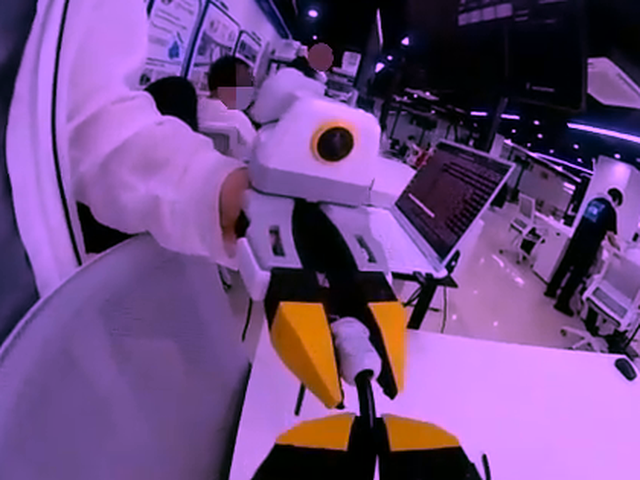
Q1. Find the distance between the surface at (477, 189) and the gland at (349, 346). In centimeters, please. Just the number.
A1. 51.9

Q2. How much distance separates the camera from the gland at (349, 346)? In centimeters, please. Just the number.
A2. 13.2

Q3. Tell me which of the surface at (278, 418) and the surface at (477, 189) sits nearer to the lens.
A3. surface at (278, 418)

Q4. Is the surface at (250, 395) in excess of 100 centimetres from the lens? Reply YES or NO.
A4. NO

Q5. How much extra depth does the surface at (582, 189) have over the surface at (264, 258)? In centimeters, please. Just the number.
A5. 409.9

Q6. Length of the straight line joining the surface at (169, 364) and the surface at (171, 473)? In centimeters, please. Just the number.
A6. 11.6

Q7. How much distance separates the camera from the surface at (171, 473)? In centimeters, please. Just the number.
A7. 23.5

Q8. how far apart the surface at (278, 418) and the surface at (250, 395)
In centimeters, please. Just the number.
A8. 5.3

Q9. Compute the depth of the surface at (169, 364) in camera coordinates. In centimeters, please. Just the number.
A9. 29.9

